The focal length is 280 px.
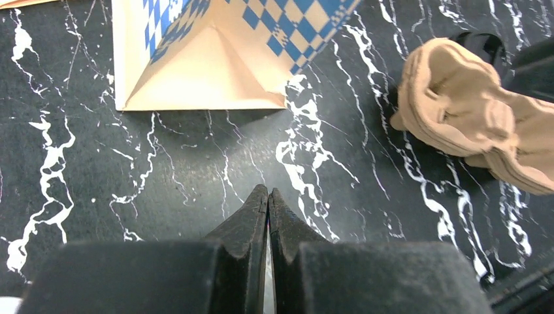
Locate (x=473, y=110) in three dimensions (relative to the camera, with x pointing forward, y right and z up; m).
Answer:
(0.292, 0.212, 0.051)

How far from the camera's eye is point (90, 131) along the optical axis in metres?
0.224

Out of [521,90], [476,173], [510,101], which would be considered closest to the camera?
[521,90]

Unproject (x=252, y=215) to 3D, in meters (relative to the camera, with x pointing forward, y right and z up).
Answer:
(0.102, -0.007, -0.020)

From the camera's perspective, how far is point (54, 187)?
0.210 m

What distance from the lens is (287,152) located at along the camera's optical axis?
0.887 feet

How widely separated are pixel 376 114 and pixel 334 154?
0.073 metres

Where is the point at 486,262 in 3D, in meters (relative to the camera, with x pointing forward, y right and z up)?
(0.315, 0.243, -0.116)

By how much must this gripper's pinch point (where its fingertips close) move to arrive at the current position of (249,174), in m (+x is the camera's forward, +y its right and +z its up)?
(0.106, -0.018, 0.005)

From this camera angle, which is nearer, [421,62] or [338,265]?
[338,265]

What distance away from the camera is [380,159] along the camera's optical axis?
300 millimetres

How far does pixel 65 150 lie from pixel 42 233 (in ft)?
0.204

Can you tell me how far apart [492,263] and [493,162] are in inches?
4.82

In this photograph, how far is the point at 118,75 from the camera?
9.40 inches

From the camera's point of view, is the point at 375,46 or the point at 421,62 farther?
the point at 375,46

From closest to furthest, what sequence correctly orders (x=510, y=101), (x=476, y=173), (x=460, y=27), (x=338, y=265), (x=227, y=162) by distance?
(x=338, y=265)
(x=227, y=162)
(x=510, y=101)
(x=476, y=173)
(x=460, y=27)

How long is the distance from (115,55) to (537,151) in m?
0.454

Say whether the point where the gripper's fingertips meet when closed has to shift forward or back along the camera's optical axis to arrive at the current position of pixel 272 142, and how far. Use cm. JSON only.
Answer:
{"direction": "forward", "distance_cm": 11.9}

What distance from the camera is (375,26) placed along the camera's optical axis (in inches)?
13.19

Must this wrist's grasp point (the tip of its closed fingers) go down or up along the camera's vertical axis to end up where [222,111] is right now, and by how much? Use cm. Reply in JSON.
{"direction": "up", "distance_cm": 6.2}

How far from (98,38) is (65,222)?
0.505 ft

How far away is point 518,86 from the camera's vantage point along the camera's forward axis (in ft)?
0.545

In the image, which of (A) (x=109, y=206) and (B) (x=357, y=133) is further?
(B) (x=357, y=133)

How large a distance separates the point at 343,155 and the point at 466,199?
0.541ft

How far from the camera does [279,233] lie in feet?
0.281

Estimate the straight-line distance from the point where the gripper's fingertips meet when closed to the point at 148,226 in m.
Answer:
0.126

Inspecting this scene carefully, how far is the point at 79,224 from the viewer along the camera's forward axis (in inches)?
8.29
